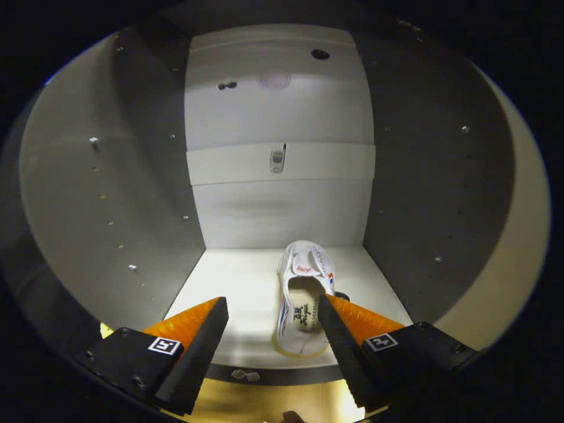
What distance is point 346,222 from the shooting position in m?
0.369

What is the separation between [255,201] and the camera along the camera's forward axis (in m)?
0.353

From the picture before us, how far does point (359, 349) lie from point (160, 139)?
0.338 meters

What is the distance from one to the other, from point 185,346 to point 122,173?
0.205m

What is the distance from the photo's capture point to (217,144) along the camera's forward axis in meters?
0.311

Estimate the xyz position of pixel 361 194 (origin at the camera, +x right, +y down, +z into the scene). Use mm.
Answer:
(150, -37, 343)

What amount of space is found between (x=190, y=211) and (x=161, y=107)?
224mm

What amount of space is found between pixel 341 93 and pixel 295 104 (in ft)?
0.297

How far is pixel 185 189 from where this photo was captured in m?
0.317

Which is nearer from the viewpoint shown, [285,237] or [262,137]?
[262,137]

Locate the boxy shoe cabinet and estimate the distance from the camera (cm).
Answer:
[128,194], 16.9 cm

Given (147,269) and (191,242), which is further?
(191,242)

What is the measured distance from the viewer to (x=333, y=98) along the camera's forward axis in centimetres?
27.7

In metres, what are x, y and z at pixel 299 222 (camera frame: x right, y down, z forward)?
(0.035, 0.025, 0.371)

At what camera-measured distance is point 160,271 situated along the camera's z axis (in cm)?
21.8

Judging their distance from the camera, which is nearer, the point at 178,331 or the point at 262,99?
the point at 178,331

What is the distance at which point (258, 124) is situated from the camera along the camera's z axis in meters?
0.299

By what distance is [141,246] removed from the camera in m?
0.187
